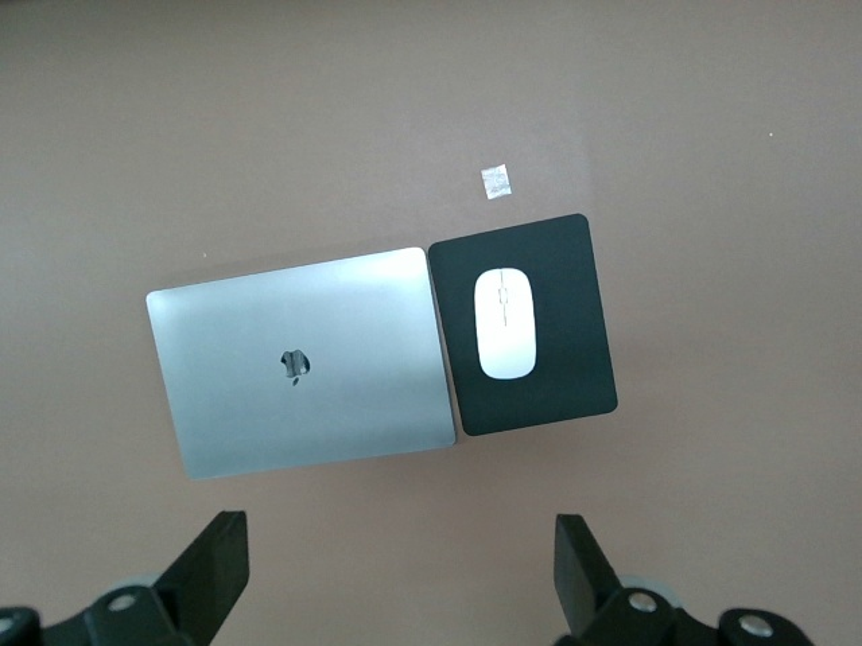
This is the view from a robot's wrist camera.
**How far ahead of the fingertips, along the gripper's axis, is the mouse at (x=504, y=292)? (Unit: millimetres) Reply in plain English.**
Counting only the direction the gripper points, the mouse at (x=504, y=292) is ahead of the jaw tips by 377mm.

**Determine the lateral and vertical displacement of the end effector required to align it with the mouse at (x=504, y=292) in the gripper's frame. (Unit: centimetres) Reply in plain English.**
To line the gripper up with the mouse at (x=504, y=292) in its own frame, it should move 8.0cm right and 6.6cm up.

